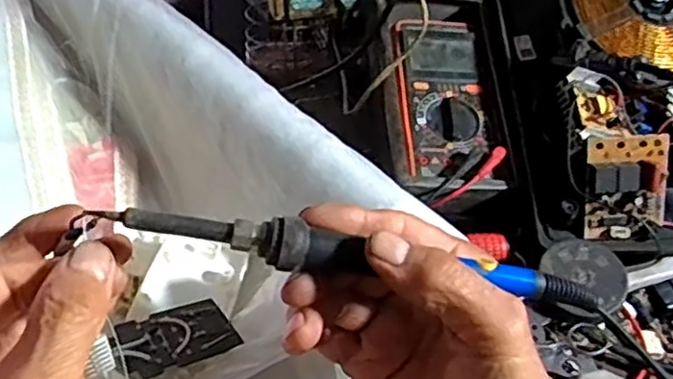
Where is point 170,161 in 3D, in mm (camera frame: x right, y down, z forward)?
(-112, -19, 463)

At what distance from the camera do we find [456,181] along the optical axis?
0.53 meters

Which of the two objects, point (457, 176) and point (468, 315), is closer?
point (468, 315)

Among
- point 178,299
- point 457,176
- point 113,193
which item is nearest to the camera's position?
point 178,299

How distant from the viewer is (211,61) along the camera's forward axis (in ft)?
1.47

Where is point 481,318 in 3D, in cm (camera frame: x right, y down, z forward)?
(5.6, 5.0, 26.4)

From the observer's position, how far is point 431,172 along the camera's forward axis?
0.54m

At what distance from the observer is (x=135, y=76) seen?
473mm

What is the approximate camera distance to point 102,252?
26.3cm

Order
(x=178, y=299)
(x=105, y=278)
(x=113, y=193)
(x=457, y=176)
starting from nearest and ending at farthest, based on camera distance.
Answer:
(x=105, y=278), (x=178, y=299), (x=113, y=193), (x=457, y=176)

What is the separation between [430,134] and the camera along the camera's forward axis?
55.5 centimetres

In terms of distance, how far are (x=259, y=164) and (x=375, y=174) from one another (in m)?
0.07

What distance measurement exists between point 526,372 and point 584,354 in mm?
186

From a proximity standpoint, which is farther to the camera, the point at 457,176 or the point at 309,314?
the point at 457,176

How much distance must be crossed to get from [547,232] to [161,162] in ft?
0.95

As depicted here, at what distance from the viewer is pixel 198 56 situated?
0.45 metres

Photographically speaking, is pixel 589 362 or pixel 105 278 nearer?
pixel 105 278

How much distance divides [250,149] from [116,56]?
139 millimetres

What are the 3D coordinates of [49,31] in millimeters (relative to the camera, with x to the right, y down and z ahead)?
(-223, -123, 534)

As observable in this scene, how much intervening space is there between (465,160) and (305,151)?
0.18 m

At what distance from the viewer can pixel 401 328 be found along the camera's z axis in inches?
12.49

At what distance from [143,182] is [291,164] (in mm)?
141

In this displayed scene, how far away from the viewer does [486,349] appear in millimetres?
264
